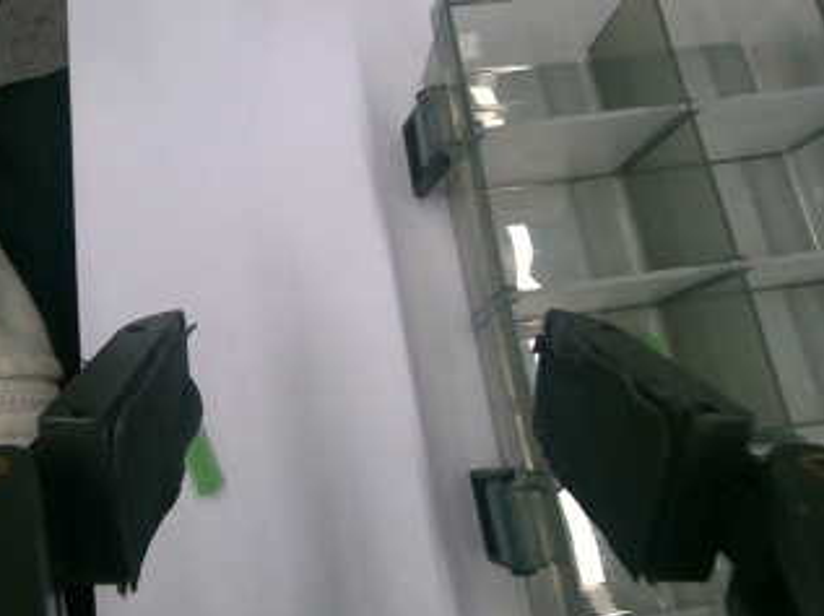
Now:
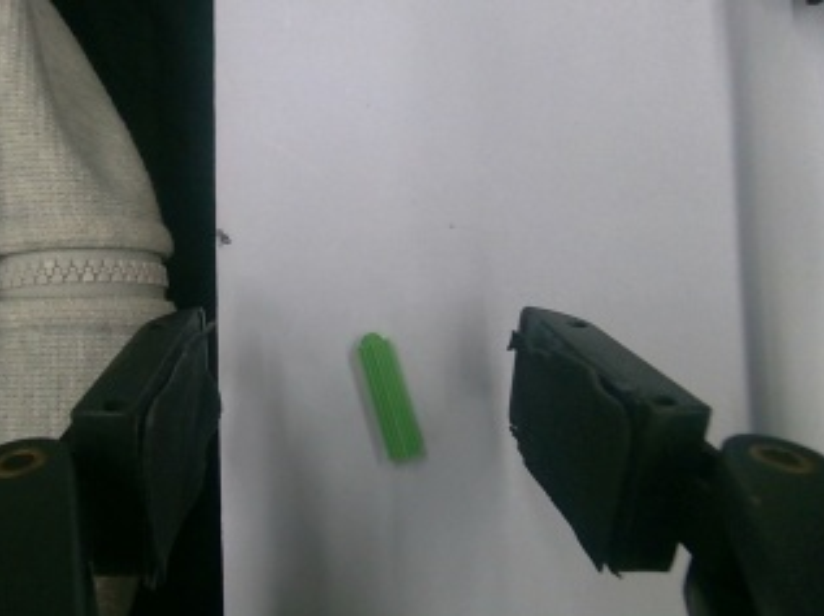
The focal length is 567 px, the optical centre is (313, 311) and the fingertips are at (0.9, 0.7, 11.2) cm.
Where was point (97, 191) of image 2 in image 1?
[2, 338]
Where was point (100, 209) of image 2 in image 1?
[4, 350]
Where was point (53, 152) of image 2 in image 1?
out of view
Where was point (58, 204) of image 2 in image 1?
out of view
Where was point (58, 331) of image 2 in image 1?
out of view
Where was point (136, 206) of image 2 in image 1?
[32, 346]
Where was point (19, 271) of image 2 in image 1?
out of view
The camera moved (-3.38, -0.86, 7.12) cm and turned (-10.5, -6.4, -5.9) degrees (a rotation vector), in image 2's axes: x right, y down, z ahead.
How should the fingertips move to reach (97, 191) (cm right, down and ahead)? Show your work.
In image 1: (2, 338)
Lens distortion: small, but the parallax is too slight for a reliable depth
Depth ≈ 14.6 cm
Right of the camera = (x − centre x) × depth ÷ focal length = (97 − 313) × 14.6 ÷ 567 = -5.6 cm
Down from the camera = (y − centre y) × depth ÷ focal length = (191 − 311) × 14.6 ÷ 567 = -3.1 cm
From the fingertips = (right, down, depth) − fingertips = (-5.6, -3.1, 14.6) − (0.9, 0.7, 11.2) = (-6.5, -3.8, 3.4) cm
Would the fingertips close on that exact spot? no
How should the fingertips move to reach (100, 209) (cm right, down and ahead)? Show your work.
In image 1: (4, 350)
Lens distortion: small, but the parallax is too slight for a reliable depth
Depth ≈ 14.4 cm
Right of the camera = (x − centre x) × depth ÷ focal length = (100 − 313) × 14.4 ÷ 567 = -5.4 cm
Down from the camera = (y − centre y) × depth ÷ focal length = (209 − 311) × 14.4 ÷ 567 = -2.6 cm
From the fingertips = (right, down, depth) − fingertips = (-5.4, -2.6, 14.4) − (0.9, 0.7, 11.2) = (-6.3, -3.3, 3.2) cm
Would the fingertips close on that exact spot? no
